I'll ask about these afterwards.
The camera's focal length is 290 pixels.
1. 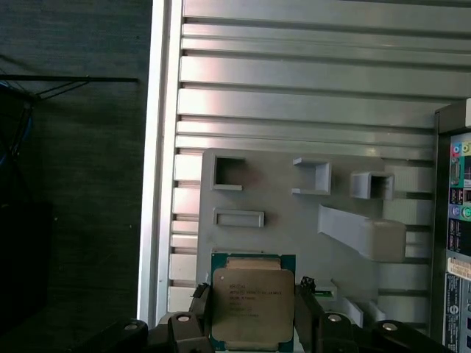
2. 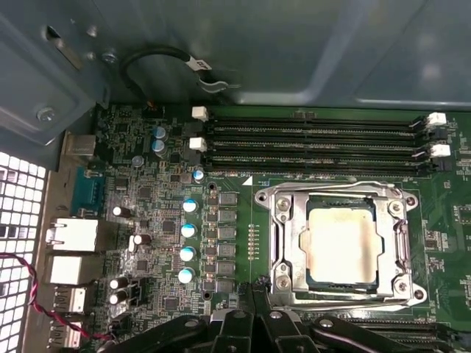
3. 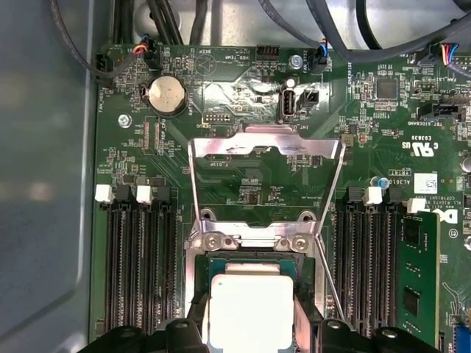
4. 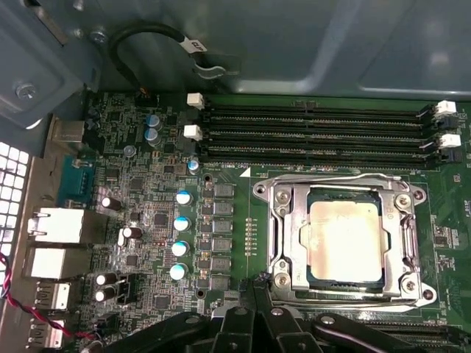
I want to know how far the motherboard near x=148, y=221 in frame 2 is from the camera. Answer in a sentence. From where the picture was taken, the motherboard near x=148, y=221 in frame 2 is about 18.4 centimetres away.
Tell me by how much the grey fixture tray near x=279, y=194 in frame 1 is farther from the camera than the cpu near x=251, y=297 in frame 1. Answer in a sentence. The depth gap between the cpu near x=251, y=297 in frame 1 and the farther grey fixture tray near x=279, y=194 in frame 1 is 19.6 centimetres.
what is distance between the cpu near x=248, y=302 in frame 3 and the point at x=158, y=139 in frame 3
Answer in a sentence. The straight-line distance between the cpu near x=248, y=302 in frame 3 and the point at x=158, y=139 in frame 3 is 10.0 centimetres.
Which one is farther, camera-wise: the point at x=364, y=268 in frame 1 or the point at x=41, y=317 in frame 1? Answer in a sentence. Given the point at x=364, y=268 in frame 1 and the point at x=41, y=317 in frame 1, the farther one from the lens is the point at x=41, y=317 in frame 1.
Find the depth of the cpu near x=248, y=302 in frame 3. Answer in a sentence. In camera coordinates, the cpu near x=248, y=302 in frame 3 has a depth of 14.9 centimetres.
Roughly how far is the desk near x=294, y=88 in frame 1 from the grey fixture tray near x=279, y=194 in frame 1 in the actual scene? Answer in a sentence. The 3D distance between the desk near x=294, y=88 in frame 1 and the grey fixture tray near x=279, y=194 in frame 1 comes to 12.9 centimetres.
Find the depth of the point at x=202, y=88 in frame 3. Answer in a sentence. The point at x=202, y=88 in frame 3 sits 16.4 centimetres from the camera.
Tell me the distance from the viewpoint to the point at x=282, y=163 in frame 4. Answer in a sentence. The distance from the camera to the point at x=282, y=163 in frame 4 is 17.9 centimetres.
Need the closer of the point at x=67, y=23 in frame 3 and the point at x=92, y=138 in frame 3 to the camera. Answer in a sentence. Comparing the point at x=67, y=23 in frame 3 and the point at x=92, y=138 in frame 3, the smaller distance from the camera belongs to the point at x=67, y=23 in frame 3.
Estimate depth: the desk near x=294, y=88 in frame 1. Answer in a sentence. Relative to the camera, the desk near x=294, y=88 in frame 1 sits at a depth of 35.2 centimetres.
